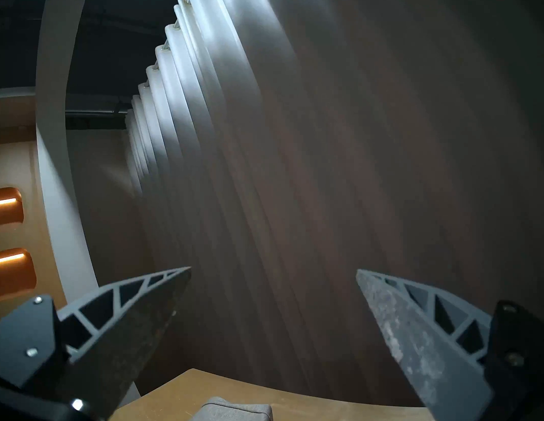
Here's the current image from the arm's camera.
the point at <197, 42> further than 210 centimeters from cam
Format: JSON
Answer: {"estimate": false}
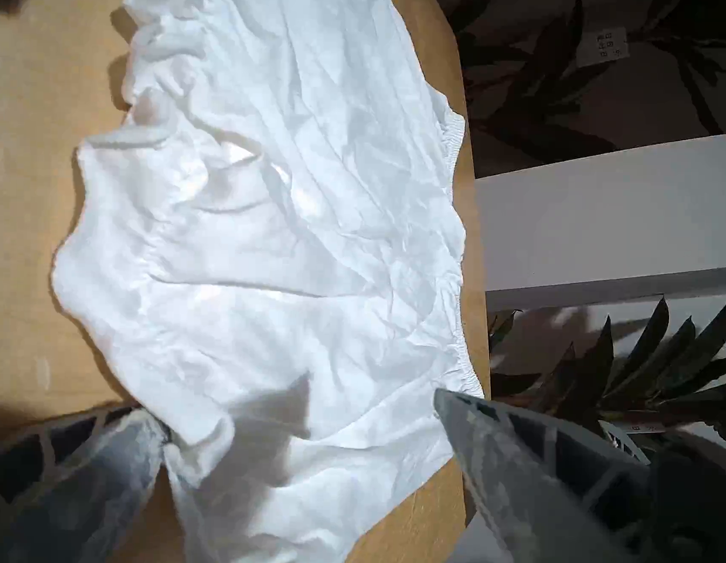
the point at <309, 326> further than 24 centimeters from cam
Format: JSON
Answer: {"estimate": false}
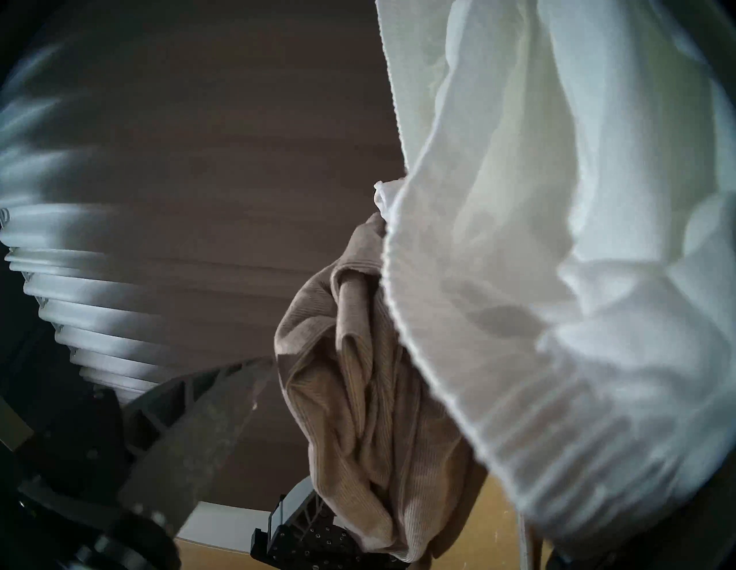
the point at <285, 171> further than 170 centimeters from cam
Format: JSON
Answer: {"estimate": false}
